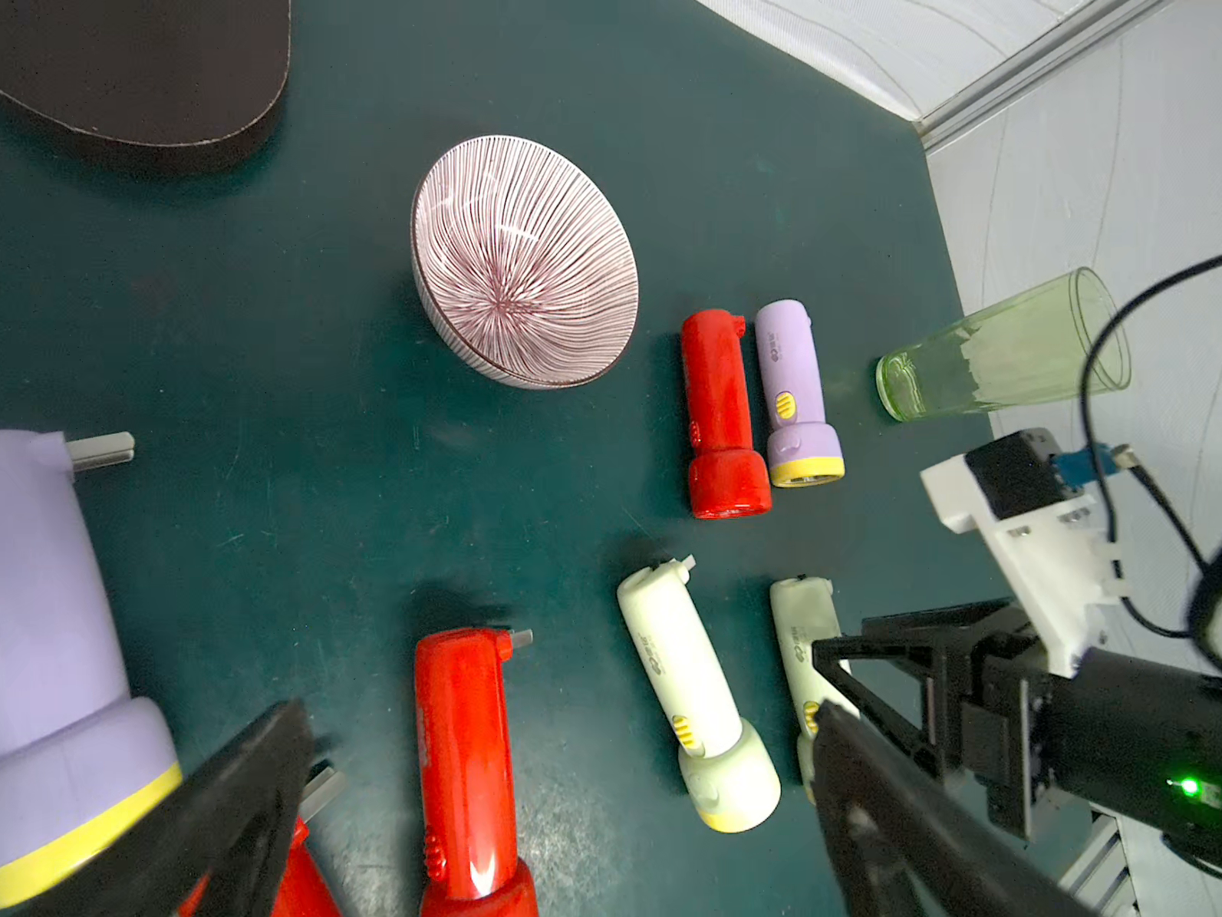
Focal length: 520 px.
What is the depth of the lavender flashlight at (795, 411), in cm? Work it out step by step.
Physical size ~ 12.1 cm
Endpoints: (773, 302), (810, 484)
Size in the image = sqrt((810 - 773)**2 + (484 - 302)**2) = 186 px
Depth = focal length * physical size / size in the image = 520 * 12.1 / 186 = 33.8 cm
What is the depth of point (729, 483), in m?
0.295
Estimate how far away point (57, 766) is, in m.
0.139
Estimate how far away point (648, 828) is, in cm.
26.7
